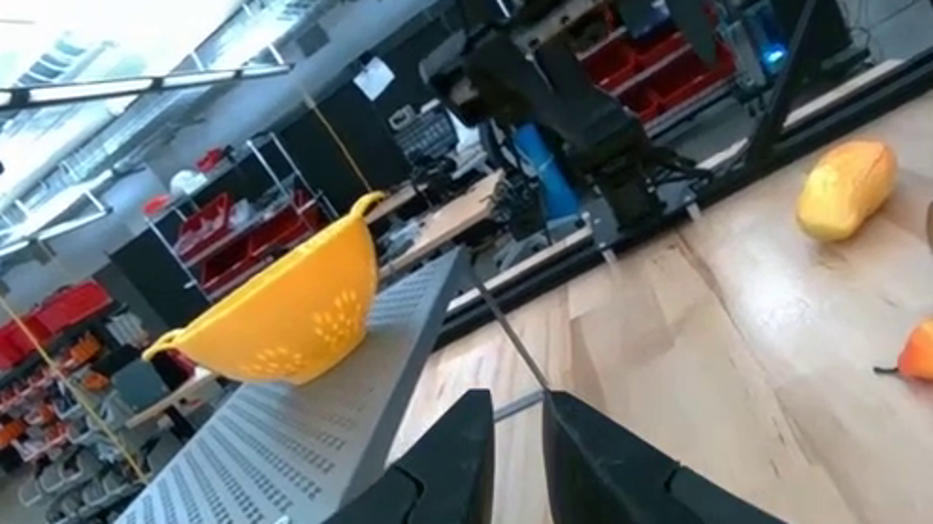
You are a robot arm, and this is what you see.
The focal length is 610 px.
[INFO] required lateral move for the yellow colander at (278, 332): Left.
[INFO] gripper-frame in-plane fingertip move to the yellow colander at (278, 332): 12.2 cm to the left / 7.7 cm down.
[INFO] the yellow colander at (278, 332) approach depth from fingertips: 24.0 cm.
